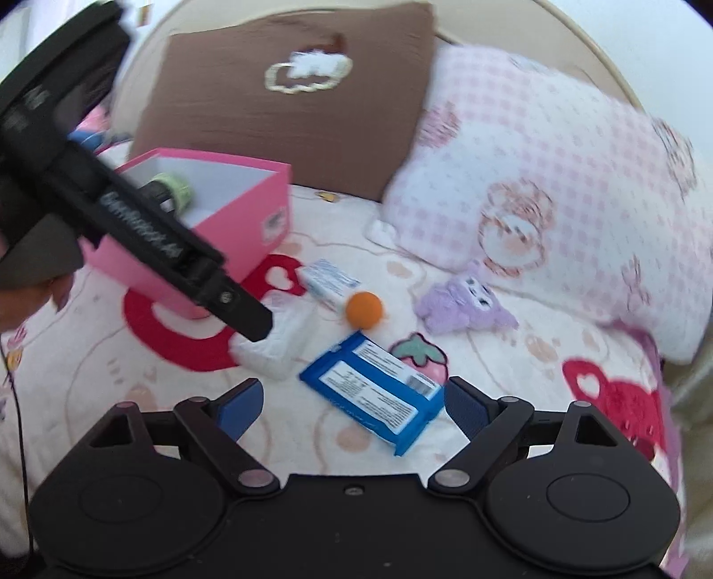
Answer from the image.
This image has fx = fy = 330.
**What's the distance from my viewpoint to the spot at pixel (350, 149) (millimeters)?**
494 millimeters.

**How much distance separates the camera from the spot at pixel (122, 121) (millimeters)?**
830 millimeters.

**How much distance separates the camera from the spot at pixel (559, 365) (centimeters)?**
34 centimeters.

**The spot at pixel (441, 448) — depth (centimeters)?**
27 centimeters.

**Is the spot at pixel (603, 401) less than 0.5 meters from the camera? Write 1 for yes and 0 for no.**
1

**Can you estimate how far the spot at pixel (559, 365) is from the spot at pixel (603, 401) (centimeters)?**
8 centimeters.

